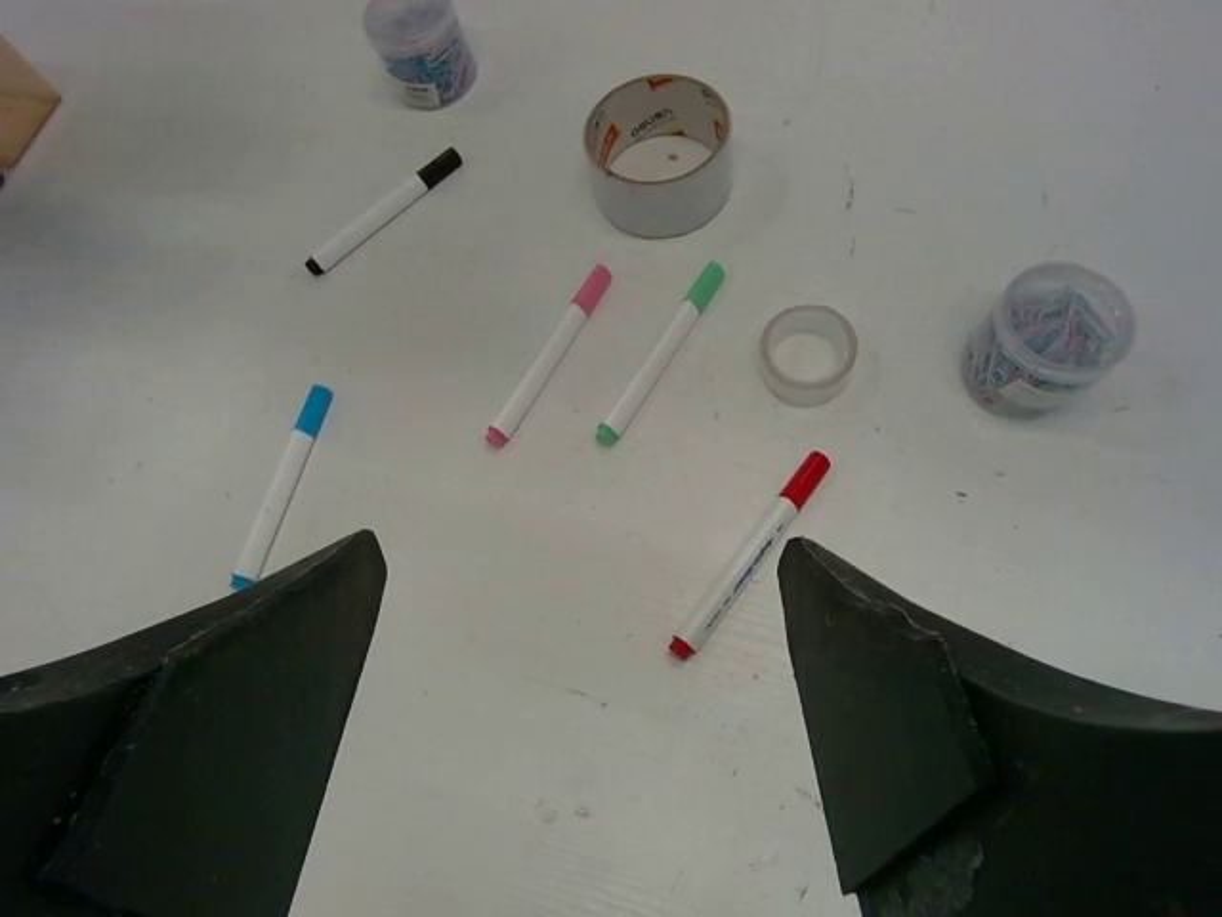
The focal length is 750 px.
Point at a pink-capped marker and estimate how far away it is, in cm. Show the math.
Pixel: (596, 285)
Edges: (491, 446), (607, 268)
Span in pixels = sqrt((607 - 491)^2 + (446 - 268)^2) = 212 px
True span: about 12.4 cm
Depth = focal length * true span / span in pixels = 750 * 12.4 / 212 = 43.9 cm
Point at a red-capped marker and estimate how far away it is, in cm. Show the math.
Pixel: (749, 558)
Edges: (676, 657), (825, 455)
Span in pixels = sqrt((825 - 676)^2 + (657 - 455)^2) = 251 px
True span: about 12.3 cm
Depth = focal length * true span / span in pixels = 750 * 12.3 / 251 = 36.8 cm
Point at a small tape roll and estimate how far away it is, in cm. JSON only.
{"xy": [825, 323], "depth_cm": 39.6}
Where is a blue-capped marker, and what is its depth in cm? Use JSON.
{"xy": [302, 434], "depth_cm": 43.0}
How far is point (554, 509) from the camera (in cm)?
39.5
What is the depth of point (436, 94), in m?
0.502
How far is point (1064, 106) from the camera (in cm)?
43.6
